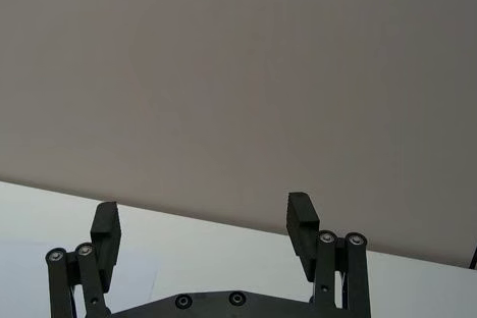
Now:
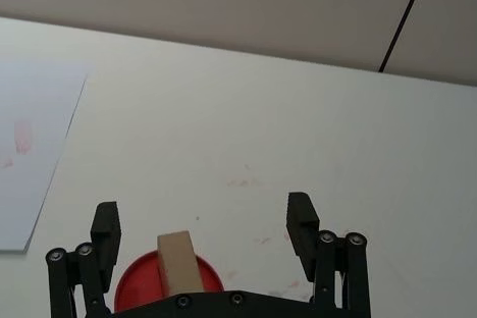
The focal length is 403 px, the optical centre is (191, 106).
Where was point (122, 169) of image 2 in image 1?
out of view
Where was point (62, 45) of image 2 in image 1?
[134, 230]
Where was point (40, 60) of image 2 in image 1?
hidden
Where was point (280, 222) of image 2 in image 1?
out of view
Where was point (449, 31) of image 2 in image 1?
out of view
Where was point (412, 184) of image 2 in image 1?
out of view
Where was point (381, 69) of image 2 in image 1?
[472, 265]
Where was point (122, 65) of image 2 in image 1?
[192, 256]
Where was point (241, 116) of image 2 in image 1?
out of view
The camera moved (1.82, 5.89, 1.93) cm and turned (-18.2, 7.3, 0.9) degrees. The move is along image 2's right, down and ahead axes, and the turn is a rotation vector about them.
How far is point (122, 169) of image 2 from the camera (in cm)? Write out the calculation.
Match in image 1: out of view, so can't triangulate
Estimated depth: about 30.9 cm
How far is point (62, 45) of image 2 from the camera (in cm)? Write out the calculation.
Match in image 1: (134, 230)
Lens distortion: small
Corrected for the turn = (134, 230) rotated by (18.2, -7.3, -0.9) degrees = (85, 101)
Parallax in y = 101 - 45 = 56 px
Pixels from centre = 101 - 106 = -5 px
Depth = (focal length * move down - pixels from centre * move ahead) / parallax = (403 * 5.89 - (-5) * 1.93) / 56 = (2373.67 - (-9.65)) / 56 = 2383.32 / 56 = 42.6 cm
